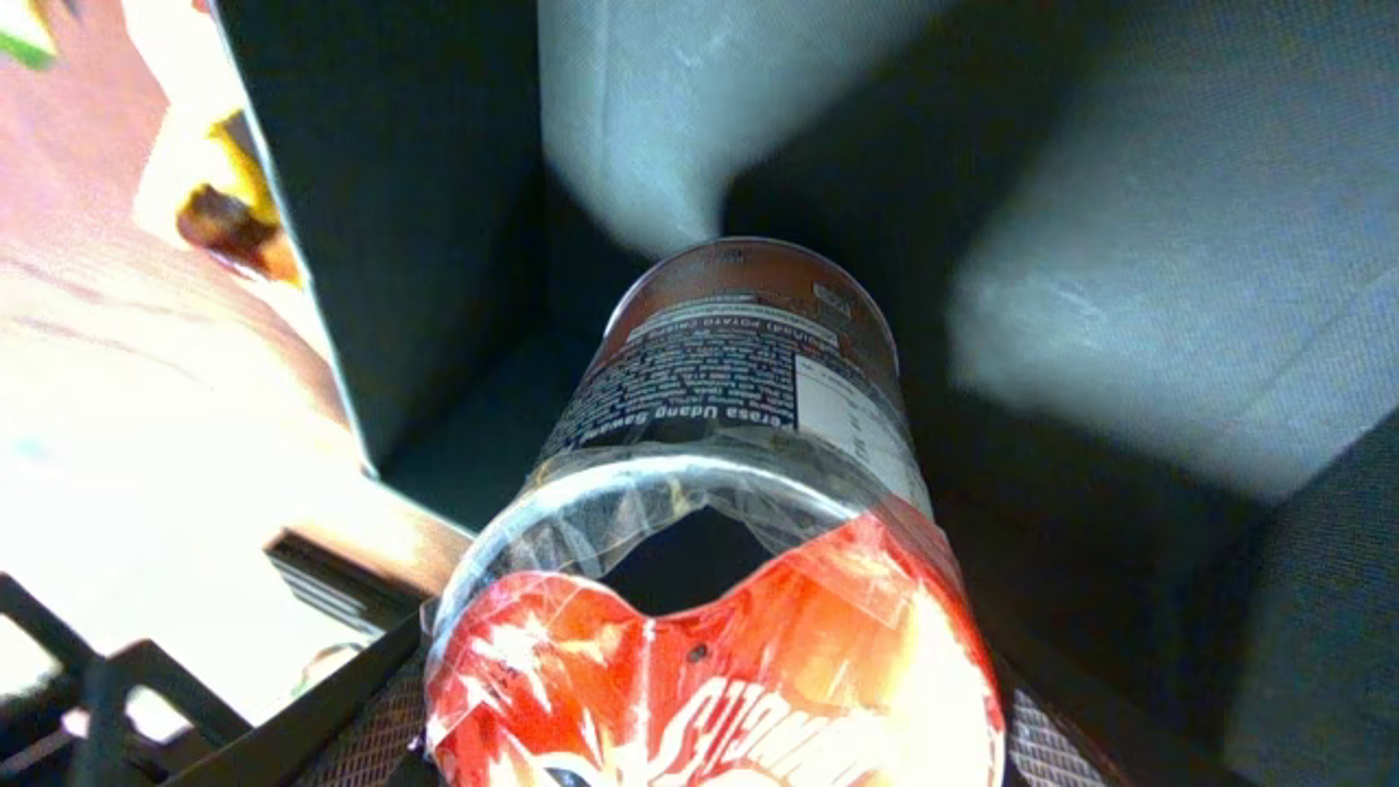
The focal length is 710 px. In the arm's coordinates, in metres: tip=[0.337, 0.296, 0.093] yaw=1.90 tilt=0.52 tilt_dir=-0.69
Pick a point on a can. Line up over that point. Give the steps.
Can: pixel (809, 678)
Spot straight below the gripper: (889, 286)
Gap right in the image ≈ 0.017 m, after correcting for the viewing angle (in raw pixels, the point is left of the landing spot)
Gap up in the image ≈ 0.019 m, after correcting for the viewing angle (in raw pixels, the point is below the landing spot)
Image right, in the arm's axes = (cos(yaw), sin(yaw)) = (cos(1.90), sin(1.90)) = (-0.323, 0.946)
Image up, in the arm's axes = (-sin(yaw), cos(yaw)) = (-0.946, -0.323)
Move = gap right * image right + gap up * image up = 0.017 * (-0.323, 0.946) + 0.019 * (-0.946, -0.323) = (-0.023, 0.010) m
New position = tip + move = (0.337, 0.296) + (-0.023, 0.010) = (0.314, 0.306) m
Distance to move = sqrt((-0.023)^2 + 0.010^2) = 0.025 m
Lined up before the move (within 0.02 m)? 0.025 >= 0.02, so no
